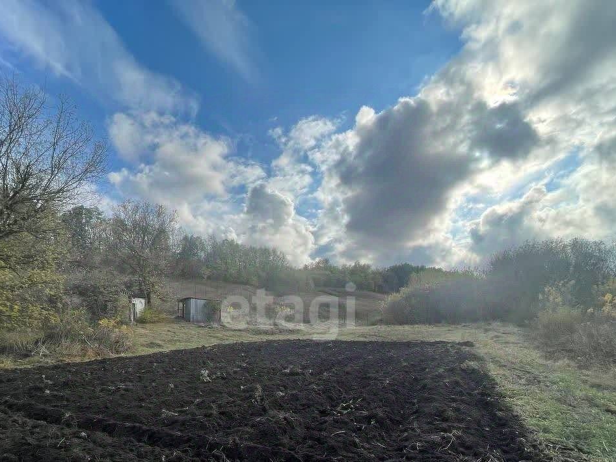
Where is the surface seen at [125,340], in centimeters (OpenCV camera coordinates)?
(-589, 354, 1156)

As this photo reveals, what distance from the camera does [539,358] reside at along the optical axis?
9784mm

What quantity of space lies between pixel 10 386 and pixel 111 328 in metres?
6.46

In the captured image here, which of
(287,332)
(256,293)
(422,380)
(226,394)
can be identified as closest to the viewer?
(226,394)

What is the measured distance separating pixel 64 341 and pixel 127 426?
25.1 ft

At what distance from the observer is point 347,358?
9.81m

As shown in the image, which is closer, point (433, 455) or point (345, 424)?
point (433, 455)

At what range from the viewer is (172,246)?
31911 millimetres

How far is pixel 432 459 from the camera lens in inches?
136

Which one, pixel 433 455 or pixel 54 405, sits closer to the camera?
pixel 433 455

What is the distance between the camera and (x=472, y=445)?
3.80 metres

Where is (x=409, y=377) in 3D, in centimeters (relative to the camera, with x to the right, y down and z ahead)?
(192, 280, 714)

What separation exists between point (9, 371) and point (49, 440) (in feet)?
16.1

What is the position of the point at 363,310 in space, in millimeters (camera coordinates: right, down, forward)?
(5118, 7375, 34531)

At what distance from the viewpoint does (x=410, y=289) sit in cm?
2593

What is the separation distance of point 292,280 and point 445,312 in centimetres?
2473

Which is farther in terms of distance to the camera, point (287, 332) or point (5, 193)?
point (287, 332)

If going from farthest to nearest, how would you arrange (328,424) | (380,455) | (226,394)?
(226,394) > (328,424) > (380,455)

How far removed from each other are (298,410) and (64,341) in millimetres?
8373

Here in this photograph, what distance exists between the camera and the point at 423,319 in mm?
24453

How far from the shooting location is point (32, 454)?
3.19m

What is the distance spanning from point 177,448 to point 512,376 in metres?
6.36

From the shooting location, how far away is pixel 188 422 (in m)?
4.13
